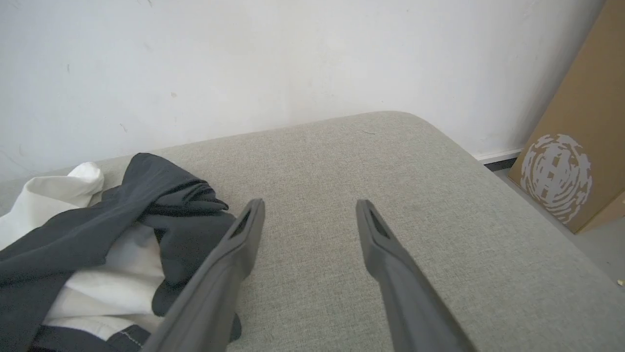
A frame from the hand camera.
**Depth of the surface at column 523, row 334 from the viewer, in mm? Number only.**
161

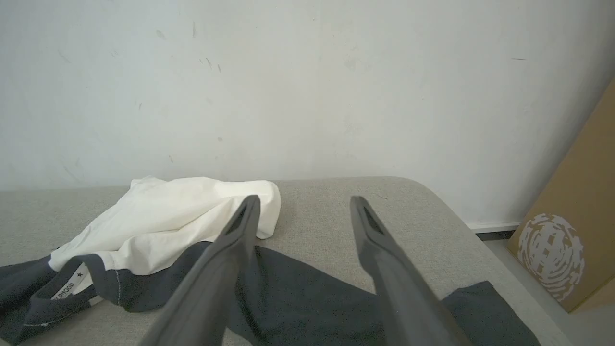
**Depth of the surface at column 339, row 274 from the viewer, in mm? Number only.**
278

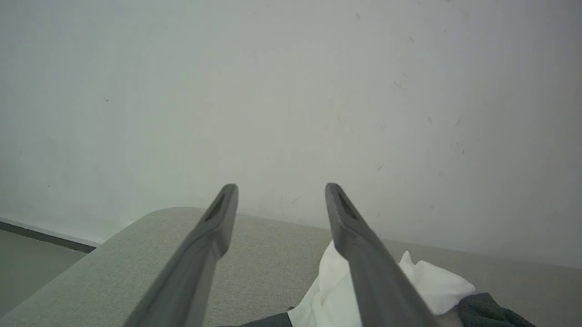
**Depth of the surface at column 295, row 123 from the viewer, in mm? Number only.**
554

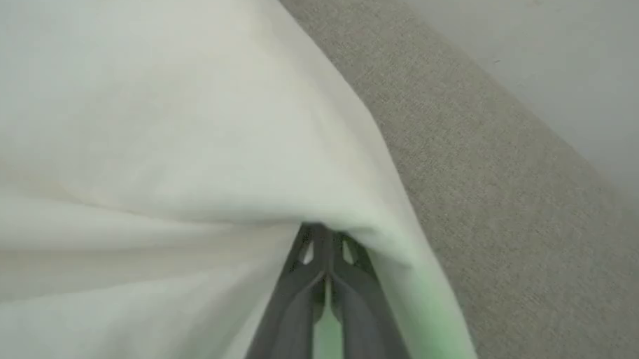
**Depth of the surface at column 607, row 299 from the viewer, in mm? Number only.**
184

